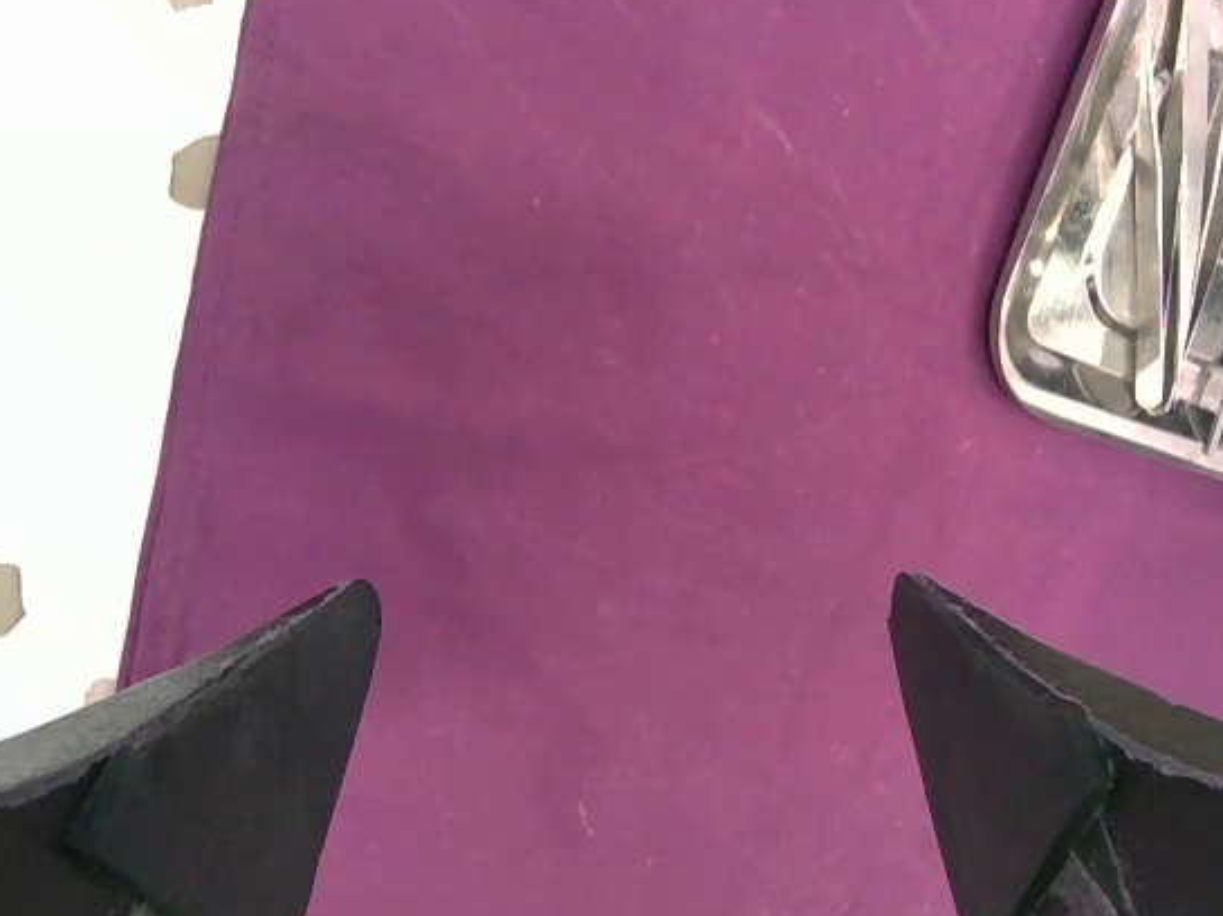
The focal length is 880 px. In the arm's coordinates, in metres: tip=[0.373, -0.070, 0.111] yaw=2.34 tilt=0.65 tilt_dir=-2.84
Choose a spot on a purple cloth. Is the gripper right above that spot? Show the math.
Purple cloth: at (615, 209)
Where the gripper would land: (532, 441)
Gap right in the image ~ 0.024 m
Gap up in the image ~ 0.060 m
Image right, in the arm's axes = (cos(yaw), sin(yaw)) = (cos(2.34), sin(2.34)) = (-0.696, 0.718)
Image up, in the arm's axes = (-sin(yaw), cos(yaw)) = (-0.718, -0.696)
Move = gap right * image right + gap up * image up = 0.024 * (-0.696, 0.718) + 0.060 * (-0.718, -0.696) = (-0.060, -0.025) m
Goal = tip + move = (0.373, -0.070) + (-0.060, -0.025) = (0.313, -0.095) m
Distance to move = sqrt((-0.060)**2 + (-0.025)**2) = 0.065 m
Lined up (within 0.02 m)? 0.065 >= 0.02, so no
